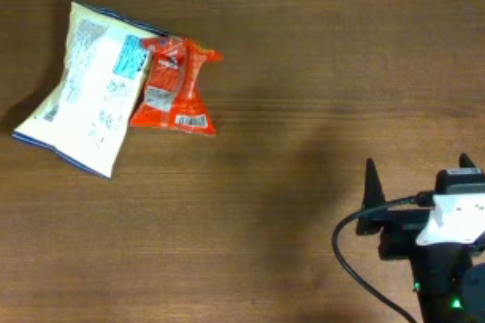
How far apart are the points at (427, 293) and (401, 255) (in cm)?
5.6
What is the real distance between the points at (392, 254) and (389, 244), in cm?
2.6
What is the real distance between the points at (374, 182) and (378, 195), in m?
0.019
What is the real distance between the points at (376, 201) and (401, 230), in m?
0.037
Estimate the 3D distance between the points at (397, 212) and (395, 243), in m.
0.031
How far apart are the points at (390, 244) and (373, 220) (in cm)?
2.9
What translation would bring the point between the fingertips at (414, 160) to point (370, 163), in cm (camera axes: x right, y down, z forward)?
-5.0, 0.2, -0.9
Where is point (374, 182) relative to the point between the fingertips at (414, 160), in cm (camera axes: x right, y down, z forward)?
-5.3, 2.0, -3.4
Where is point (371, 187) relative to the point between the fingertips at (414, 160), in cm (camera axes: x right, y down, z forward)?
-5.8, 2.4, -4.0
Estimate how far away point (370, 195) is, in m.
0.729
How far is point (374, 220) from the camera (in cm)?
71.9
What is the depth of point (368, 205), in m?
0.718
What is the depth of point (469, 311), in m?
0.590
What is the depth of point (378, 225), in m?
0.728
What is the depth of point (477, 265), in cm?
60.7
